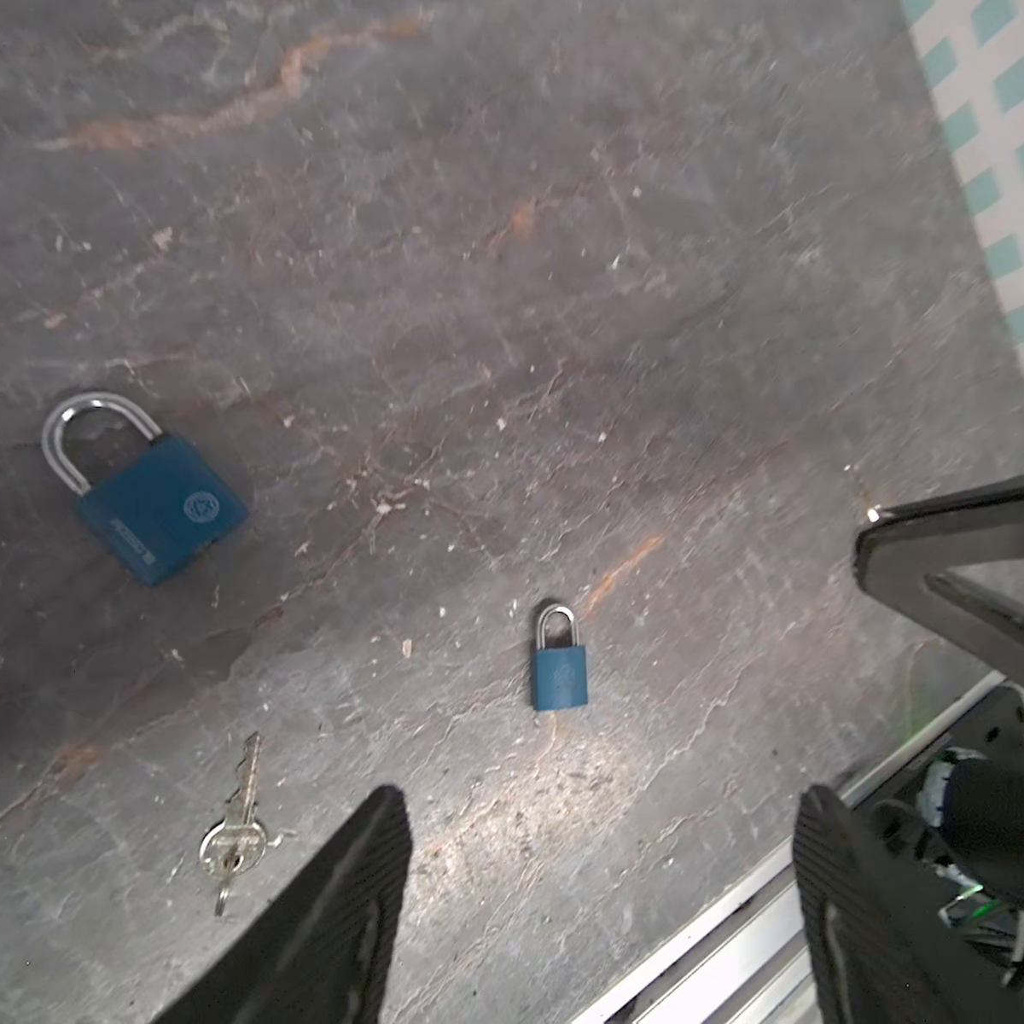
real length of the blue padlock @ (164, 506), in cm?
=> My estimate is 7 cm.
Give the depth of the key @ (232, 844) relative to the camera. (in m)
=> 0.20 m, roughly.
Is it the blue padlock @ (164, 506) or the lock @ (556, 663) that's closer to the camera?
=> That would be the blue padlock.
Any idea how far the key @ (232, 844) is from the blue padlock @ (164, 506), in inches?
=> Somewhere around 4 in.
